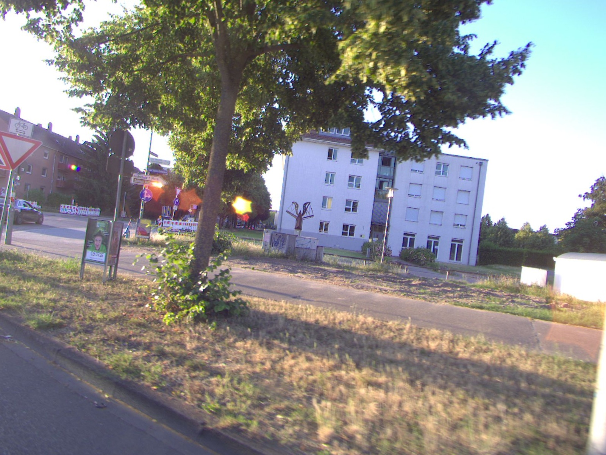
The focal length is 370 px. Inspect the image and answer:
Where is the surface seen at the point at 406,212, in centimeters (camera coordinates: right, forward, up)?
(1198, 4317, 169)

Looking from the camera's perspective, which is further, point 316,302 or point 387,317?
point 316,302

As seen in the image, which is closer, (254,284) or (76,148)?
(254,284)

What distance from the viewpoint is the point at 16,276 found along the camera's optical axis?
7.38 meters

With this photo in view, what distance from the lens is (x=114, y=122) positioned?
7273mm

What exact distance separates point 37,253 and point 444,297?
1279 cm

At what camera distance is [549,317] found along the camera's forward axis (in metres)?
9.47

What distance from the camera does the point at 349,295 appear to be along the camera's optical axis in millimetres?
10205

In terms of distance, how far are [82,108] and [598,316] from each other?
14653 mm

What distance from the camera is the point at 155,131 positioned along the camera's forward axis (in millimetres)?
8837

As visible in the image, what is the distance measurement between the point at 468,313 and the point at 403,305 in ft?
5.17

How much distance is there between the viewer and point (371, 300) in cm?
963

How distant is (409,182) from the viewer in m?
43.2

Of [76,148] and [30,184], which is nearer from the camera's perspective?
[30,184]

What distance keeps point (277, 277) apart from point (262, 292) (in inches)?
116

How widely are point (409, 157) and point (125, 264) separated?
921 centimetres

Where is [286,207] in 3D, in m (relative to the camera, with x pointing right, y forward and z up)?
(-1.83, 42.48, 2.11)

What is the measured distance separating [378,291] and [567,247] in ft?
92.7

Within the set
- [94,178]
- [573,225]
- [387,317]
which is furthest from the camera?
[94,178]

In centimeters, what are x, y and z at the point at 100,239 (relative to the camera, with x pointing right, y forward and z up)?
(-405, 754, -23)

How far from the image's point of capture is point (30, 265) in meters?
8.69

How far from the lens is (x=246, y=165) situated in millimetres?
8818

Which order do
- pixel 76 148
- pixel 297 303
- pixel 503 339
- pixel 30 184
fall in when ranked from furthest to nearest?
pixel 76 148, pixel 30 184, pixel 297 303, pixel 503 339
